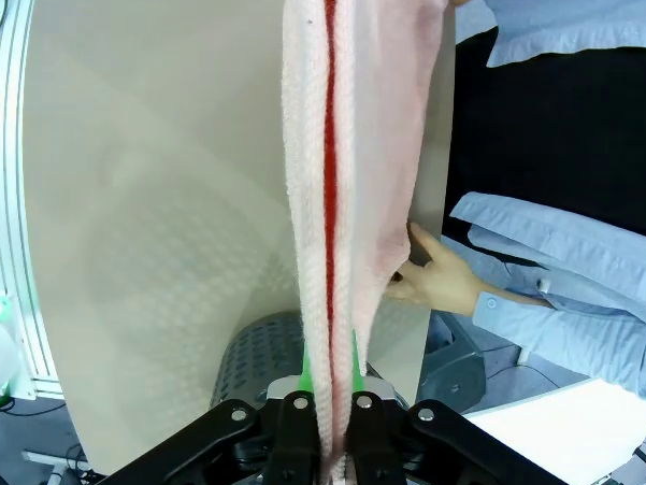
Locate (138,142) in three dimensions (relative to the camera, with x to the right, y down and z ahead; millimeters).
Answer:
(-229, -124, 435)

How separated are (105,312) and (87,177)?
18.5cm

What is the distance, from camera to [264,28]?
0.432 metres

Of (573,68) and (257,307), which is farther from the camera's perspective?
(257,307)

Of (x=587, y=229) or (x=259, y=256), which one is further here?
(x=259, y=256)

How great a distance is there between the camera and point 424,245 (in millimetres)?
488

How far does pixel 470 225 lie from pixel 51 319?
60.8 centimetres

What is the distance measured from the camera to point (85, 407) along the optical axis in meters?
0.501

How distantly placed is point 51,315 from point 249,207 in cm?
33.6

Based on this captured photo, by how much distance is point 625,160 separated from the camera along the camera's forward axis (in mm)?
290

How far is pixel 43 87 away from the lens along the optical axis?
1.266 ft

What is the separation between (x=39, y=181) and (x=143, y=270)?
0.192 metres

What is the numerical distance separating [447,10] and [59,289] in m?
0.673

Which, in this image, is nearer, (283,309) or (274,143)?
(274,143)

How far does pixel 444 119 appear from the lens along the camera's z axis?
51.0 centimetres

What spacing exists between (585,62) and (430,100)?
0.734 feet

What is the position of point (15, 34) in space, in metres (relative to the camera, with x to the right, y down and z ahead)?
(-0.543, -0.370, 0.459)

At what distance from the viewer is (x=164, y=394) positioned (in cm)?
52.4

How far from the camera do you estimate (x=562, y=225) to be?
14.29 inches

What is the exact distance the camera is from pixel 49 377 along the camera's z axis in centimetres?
62.2

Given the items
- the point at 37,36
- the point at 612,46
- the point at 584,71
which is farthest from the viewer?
the point at 37,36

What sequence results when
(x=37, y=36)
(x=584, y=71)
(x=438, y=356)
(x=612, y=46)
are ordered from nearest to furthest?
(x=612, y=46) < (x=584, y=71) < (x=37, y=36) < (x=438, y=356)

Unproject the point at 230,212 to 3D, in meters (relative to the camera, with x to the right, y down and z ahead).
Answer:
(-0.116, -0.038, 0.482)
